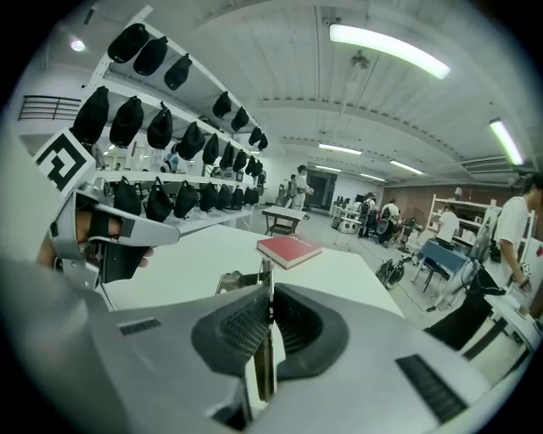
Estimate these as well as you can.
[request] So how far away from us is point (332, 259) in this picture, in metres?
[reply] approx. 0.496 metres
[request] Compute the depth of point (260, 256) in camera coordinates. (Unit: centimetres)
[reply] approx. 46.1 centimetres
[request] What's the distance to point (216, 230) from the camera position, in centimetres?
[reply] approx. 64.3 centimetres
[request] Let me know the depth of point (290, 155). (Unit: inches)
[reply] approx. 174.7 inches
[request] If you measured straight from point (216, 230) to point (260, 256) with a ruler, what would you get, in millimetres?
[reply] approx. 325 millimetres
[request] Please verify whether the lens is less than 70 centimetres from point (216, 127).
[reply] no
